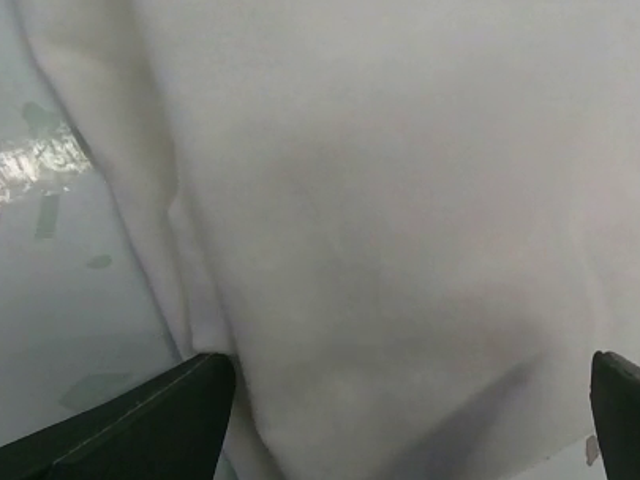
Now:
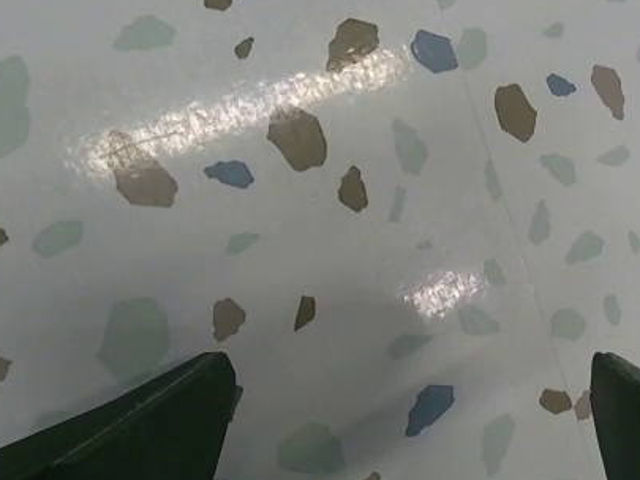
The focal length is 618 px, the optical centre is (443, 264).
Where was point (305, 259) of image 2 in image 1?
out of view
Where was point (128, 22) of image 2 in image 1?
out of view
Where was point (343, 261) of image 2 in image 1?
out of view
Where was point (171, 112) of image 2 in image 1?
out of view
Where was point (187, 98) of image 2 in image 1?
out of view
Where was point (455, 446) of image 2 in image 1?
out of view
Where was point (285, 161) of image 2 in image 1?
out of view
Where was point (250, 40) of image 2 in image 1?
out of view
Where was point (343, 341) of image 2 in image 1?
out of view
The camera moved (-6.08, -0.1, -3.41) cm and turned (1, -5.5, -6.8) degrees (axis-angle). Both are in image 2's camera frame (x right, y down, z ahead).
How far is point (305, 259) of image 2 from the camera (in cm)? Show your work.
In image 1: out of view, so can't triangulate
Estimated depth ≈ 16.9 cm
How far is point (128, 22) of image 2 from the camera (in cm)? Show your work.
In image 1: out of view, so can't triangulate
Estimated depth ≈ 14.6 cm
